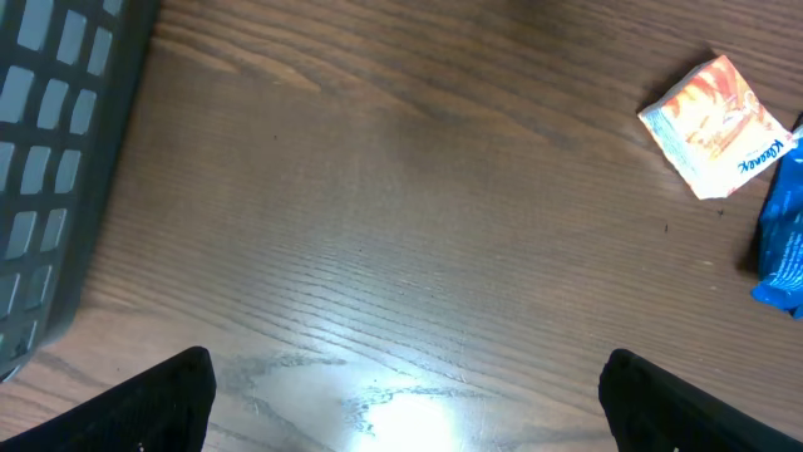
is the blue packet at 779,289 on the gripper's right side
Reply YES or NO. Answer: YES
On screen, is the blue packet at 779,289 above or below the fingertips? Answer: above
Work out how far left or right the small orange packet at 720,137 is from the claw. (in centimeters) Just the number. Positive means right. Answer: 19.7
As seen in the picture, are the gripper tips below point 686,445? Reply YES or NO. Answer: NO
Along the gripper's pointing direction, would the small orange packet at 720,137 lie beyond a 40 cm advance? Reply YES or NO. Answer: NO
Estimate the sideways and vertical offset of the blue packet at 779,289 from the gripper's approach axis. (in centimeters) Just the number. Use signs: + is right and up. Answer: 25.7, -8.7
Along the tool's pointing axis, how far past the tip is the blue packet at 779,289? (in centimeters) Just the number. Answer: 15.9
